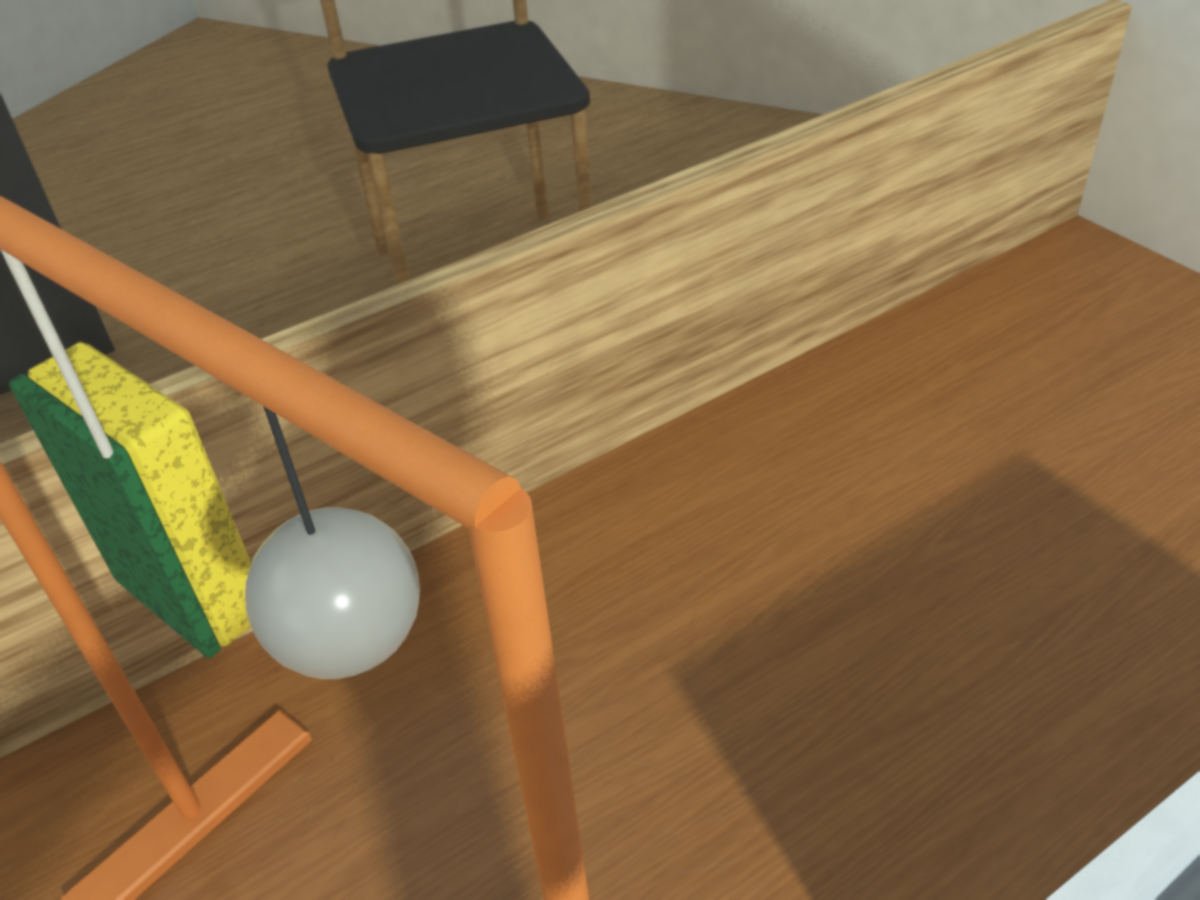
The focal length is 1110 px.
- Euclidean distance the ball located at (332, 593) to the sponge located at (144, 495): 13.0 cm
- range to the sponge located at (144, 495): 35.6 cm
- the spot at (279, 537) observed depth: 26.8 cm
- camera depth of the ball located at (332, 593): 25.9 cm
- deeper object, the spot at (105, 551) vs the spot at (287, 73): the spot at (287, 73)
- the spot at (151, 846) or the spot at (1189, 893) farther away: the spot at (151, 846)
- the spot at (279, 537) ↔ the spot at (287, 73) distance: 336.3 cm
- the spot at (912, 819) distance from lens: 65.3 cm
